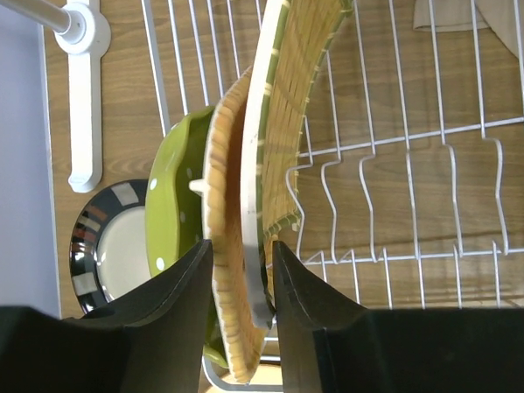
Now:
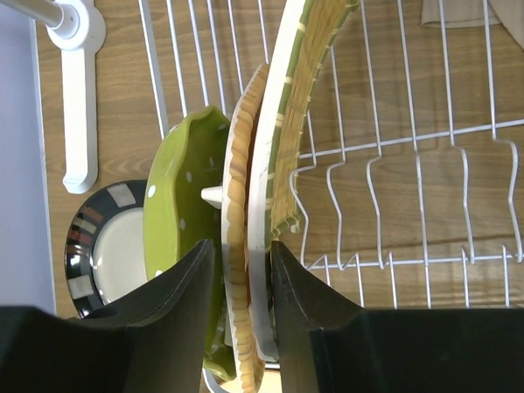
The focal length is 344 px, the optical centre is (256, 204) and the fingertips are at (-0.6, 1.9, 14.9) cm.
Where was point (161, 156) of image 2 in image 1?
[162, 152]
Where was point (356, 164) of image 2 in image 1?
[352, 163]
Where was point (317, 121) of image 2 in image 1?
[313, 121]
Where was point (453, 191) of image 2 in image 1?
[445, 189]
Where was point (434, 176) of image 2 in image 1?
[427, 174]
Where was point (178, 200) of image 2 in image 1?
[178, 194]
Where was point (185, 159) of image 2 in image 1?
[185, 156]
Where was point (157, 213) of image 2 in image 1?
[158, 205]
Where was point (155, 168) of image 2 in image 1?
[156, 163]
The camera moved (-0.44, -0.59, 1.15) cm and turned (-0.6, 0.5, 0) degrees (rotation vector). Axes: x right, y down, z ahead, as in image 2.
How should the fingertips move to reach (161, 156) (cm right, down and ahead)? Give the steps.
In image 1: (162, 152)
Lens distortion: small
Corrected for the turn = (162, 152) rotated by (0.6, -0.5, 0) degrees = (159, 148)
Disparity in y = 148 − 156 = -8 px, too small to triangulate
Estimated depth ≈ 19.4 cm
Right of the camera = (x − centre x) × depth / focal length = (161 − 256) × 19.4 / 344 = -5.4 cm
Down from the camera = (y − centre y) × depth / focal length = (156 − 204) × 19.4 / 344 = -2.7 cm
From the fingertips = (right, down, depth) − fingertips = (-5.4, -2.7, 19.4) − (-0.6, 1.9, 14.9) = (-4.8, -4.6, 4.5) cm
If I closed now, would that point be between the fingertips? no
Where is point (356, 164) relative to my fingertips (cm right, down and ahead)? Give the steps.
In image 1: (352, 163)
Lens distortion: small
Corrected for the turn = (352, 163) rotated by (0.6, -0.5, 0) degrees = (349, 159)
Disparity in x = 349 − 356 = -7 px, too small to triangulate
Estimated depth ≈ 33.3 cm
Right of the camera = (x − centre x) × depth / focal length = (356 − 256) × 33.3 / 344 = 9.7 cm
Down from the camera = (y − centre y) × depth / focal length = (164 − 204) × 33.3 / 344 = -3.9 cm
From the fingertips = (right, down, depth) − fingertips = (9.7, -3.9, 33.3) − (-0.6, 1.9, 14.9) = (10.3, -5.8, 18.4) cm
If I closed now, would that point be between the fingertips? no
